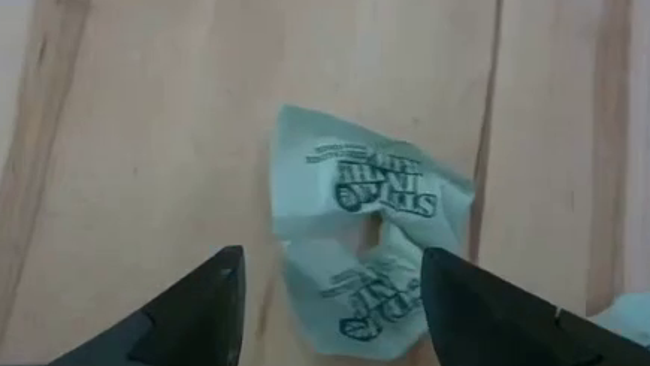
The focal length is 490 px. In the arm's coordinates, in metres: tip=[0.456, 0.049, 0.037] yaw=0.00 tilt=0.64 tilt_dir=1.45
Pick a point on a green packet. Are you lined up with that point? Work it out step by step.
Green packet: at (351, 177)
Spot straight below the gripper: (330, 271)
Offset right in the image ≈ 0.006 m
Offset up in the image ≈ 0.024 m
Image right, in the arm's axes = (cos(yaw), sin(yaw)) = (cos(0.00), sin(0.00)) = (1.000, 0.000)
Image up, in the arm's axes = (-sin(yaw), cos(yaw)) = (0.000, 1.000)
Move = offset right × image right + offset up × image up = 0.006 × (1.000, 0.000) + 0.024 × (0.000, 1.000) = (0.006, 0.024) m
Goal = tip + move = (0.456, 0.049) + (0.006, 0.024) = (0.462, 0.073) m
Length of the move = √(0.006² + 0.024²) = 0.025 m
Lined up (within 0.02 m)? 0.025 ≥ 0.02, so no
